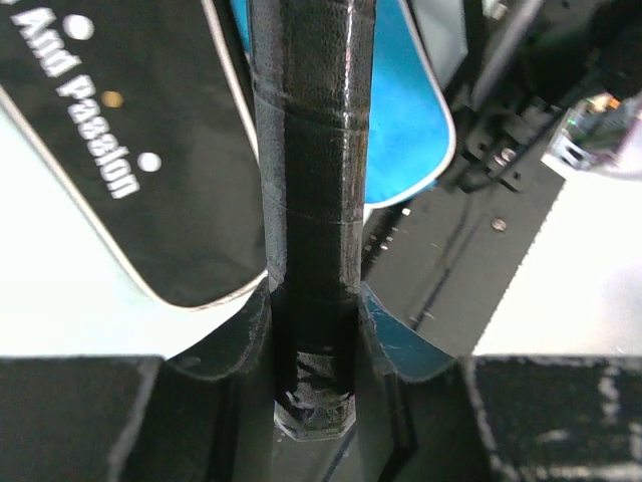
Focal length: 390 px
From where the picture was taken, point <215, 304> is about 0.25 meters away.
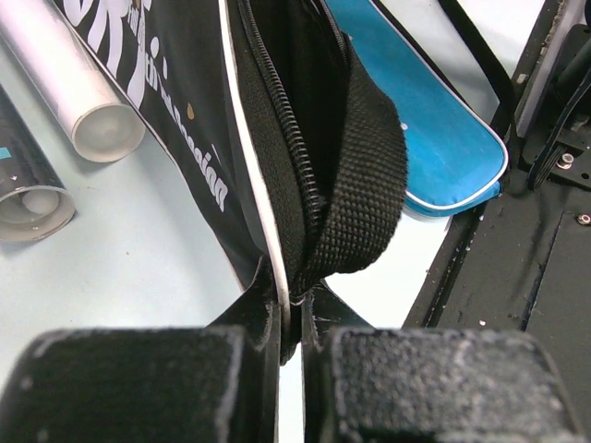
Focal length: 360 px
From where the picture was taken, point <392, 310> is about 0.29 meters away.
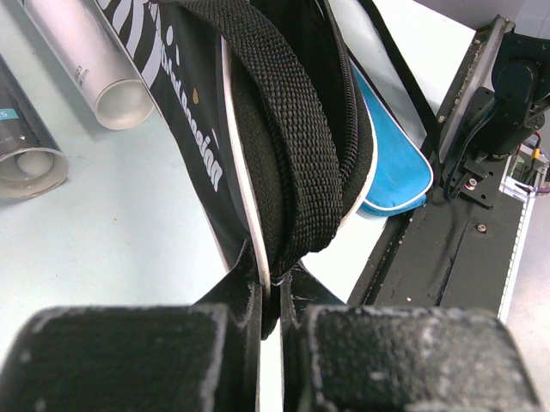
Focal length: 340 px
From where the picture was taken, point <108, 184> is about 0.35 meters away.
